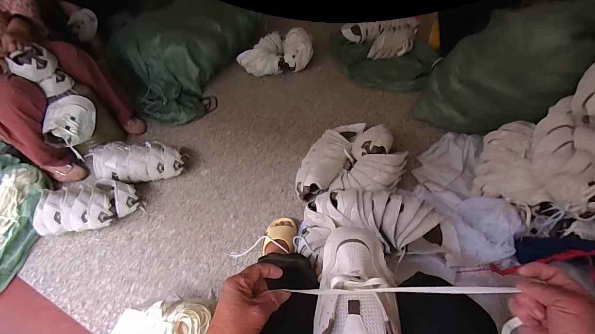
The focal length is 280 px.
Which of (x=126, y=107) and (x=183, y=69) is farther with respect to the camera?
(x=183, y=69)

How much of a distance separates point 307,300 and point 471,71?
0.904m

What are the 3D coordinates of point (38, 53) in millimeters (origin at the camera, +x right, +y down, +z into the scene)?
(-893, -390, 949)

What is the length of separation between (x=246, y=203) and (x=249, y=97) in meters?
0.677

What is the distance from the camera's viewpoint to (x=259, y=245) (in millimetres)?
914

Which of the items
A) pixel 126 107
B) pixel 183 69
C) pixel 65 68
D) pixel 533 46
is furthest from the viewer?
pixel 183 69

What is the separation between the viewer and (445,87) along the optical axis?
1047 millimetres

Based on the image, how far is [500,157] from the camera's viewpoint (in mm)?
855

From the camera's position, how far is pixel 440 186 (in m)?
1.011

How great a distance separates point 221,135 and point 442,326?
116.8 centimetres

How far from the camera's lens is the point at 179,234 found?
987 millimetres

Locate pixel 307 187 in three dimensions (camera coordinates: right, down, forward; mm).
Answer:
(34, 68, 937)

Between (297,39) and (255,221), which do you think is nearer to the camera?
(255,221)

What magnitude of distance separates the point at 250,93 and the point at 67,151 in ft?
2.806

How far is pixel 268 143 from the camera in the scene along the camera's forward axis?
1.257 metres

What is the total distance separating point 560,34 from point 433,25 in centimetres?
88.8

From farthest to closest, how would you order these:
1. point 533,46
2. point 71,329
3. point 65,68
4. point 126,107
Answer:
point 126,107 → point 65,68 → point 71,329 → point 533,46

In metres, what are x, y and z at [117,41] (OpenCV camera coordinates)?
(-0.958, -0.665, 1.461)

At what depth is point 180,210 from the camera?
41.61 inches

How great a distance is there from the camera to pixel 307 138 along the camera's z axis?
1.258 meters

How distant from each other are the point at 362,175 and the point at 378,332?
2.024 feet

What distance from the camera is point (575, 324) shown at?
263mm

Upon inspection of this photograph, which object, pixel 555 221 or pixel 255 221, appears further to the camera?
pixel 255 221
